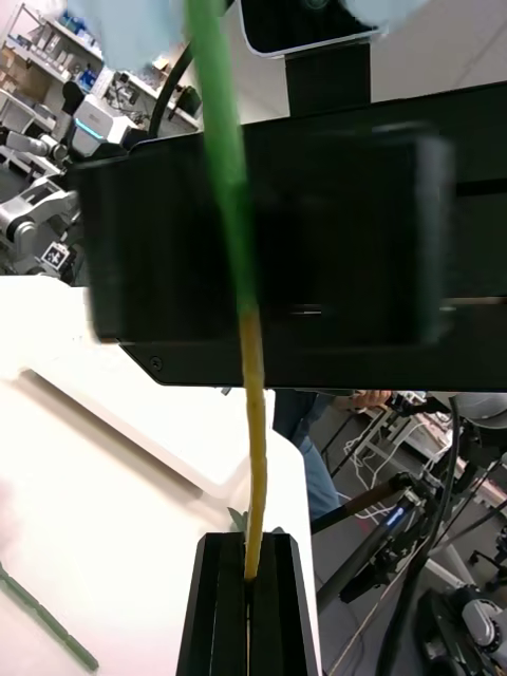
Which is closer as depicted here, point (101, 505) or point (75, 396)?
point (101, 505)

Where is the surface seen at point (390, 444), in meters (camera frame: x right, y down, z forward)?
(1.444, 1.103, 4.291)

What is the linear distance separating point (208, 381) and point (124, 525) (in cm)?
40.7

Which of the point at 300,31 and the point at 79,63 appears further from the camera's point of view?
the point at 79,63

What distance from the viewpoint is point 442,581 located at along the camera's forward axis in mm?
2435

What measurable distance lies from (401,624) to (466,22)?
3.308 m

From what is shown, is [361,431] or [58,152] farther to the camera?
[361,431]

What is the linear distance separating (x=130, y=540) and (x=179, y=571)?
0.203 feet

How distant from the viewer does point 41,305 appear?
31.13 inches

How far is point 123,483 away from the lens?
19.82 inches

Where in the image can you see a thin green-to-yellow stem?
(249, 424)

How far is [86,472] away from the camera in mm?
482

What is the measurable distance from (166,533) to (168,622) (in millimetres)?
106

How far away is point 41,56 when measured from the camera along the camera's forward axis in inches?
198.26

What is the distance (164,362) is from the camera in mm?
114

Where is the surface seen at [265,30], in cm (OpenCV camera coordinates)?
(0.4, -8.8, 11.7)

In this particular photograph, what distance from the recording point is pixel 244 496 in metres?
0.645

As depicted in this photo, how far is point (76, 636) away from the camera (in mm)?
319
